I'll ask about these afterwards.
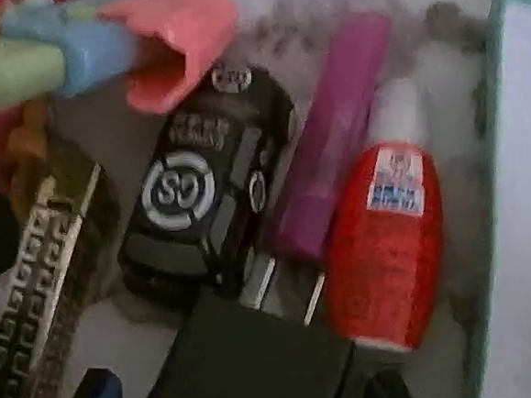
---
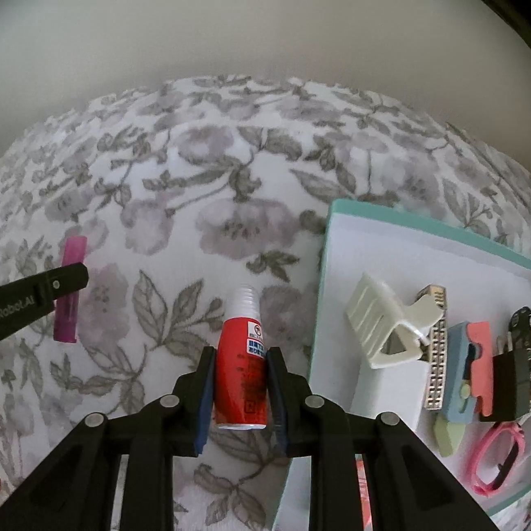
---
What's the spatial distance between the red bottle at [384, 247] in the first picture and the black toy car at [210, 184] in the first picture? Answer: 4.4 cm
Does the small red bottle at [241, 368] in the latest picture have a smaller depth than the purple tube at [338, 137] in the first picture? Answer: yes
